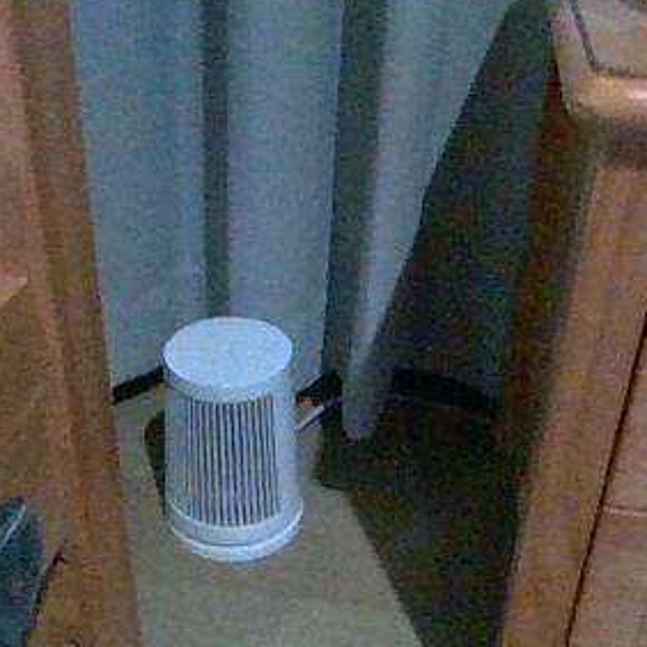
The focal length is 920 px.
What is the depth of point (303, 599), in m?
0.783
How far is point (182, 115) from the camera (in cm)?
86.2
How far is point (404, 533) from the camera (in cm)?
85.2
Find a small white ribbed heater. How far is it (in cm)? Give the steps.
Pixel: (230, 437)
Edges: (232, 317), (232, 560)
Apparent size = 560 - 317 = 243 px
Actual size: about 22.1 cm
Depth = focal length * actual size / apparent size = 920 * 22.1 / 243 = 83.7 cm
